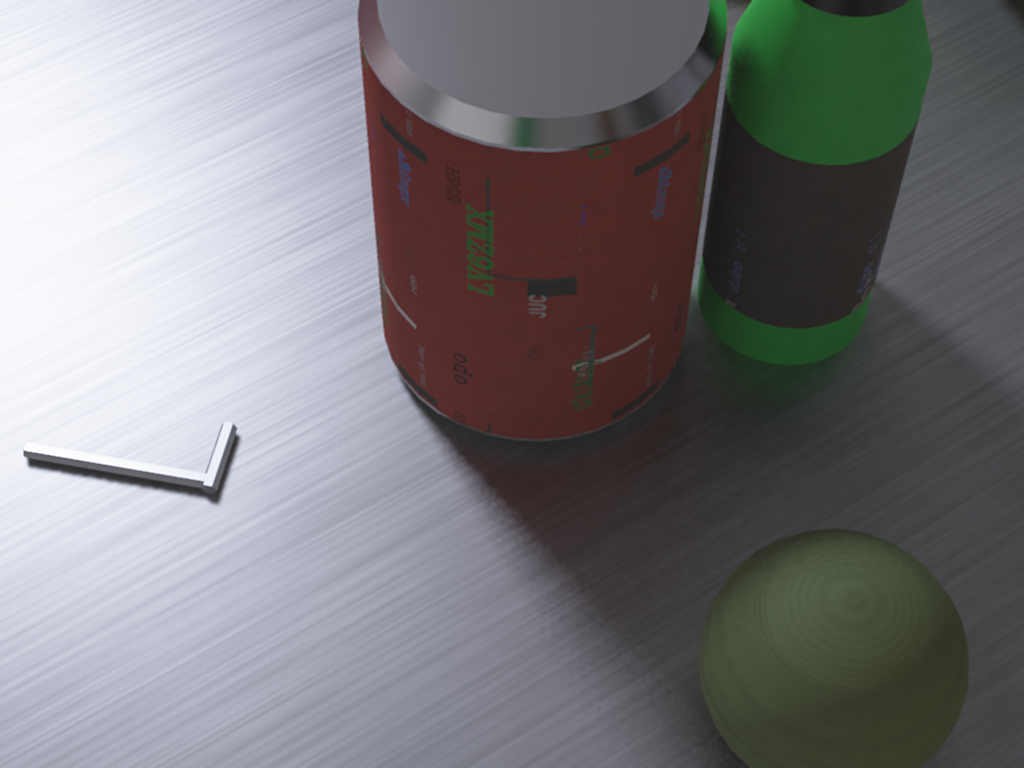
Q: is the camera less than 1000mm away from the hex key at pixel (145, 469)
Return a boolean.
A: true
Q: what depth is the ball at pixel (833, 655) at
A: about 362mm
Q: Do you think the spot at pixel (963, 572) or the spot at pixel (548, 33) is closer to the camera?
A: the spot at pixel (548, 33)
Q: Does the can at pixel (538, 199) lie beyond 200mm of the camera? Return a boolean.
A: true
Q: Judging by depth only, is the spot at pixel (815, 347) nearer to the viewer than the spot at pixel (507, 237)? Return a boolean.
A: false
